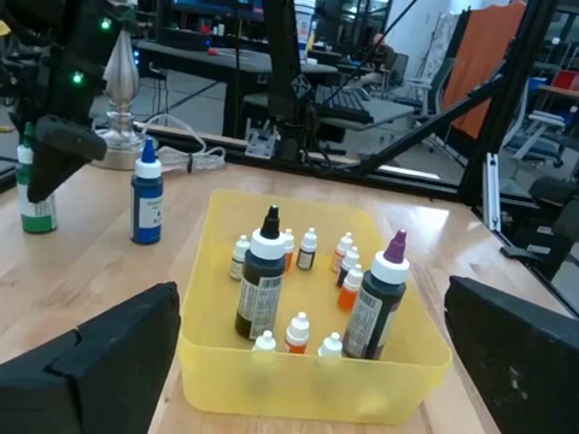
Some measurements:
Is point (x=411, y=262) out past 100 cm from the camera? Answer yes or no.
Answer:
no
Find the depth of point (x=135, y=191). In centimeters, please.
Answer:
That's 41.2 cm.
Need the farther of point (x=146, y=396) and point (x=194, y=330) from the camera.
Answer:
Point (x=194, y=330), I'd say.
Which is farther out, point (x=538, y=412) or point (x=337, y=388)?
Answer:
Point (x=337, y=388) sits farther back.
